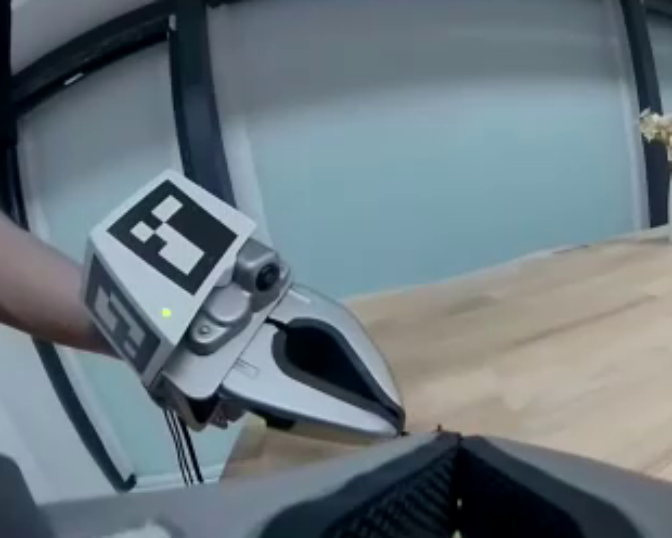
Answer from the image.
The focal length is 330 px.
1. What distance is the surface at (517, 131) from the camera at?
Around 1.033 m
2. Depth-wise, how much farther is the surface at (488, 385) than the surface at (159, 226)?
Around 0.136 m
3. Next, the distance between the surface at (517, 131) and the surface at (662, 48).
Around 1.030 m
4. What's the range from the camera to the surface at (556, 402)?
Around 0.237 m
